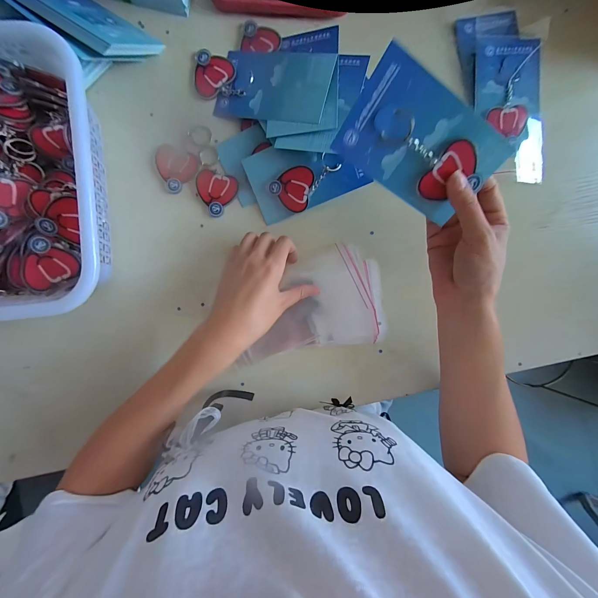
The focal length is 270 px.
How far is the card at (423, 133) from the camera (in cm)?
22.9
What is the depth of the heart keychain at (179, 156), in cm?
33.0
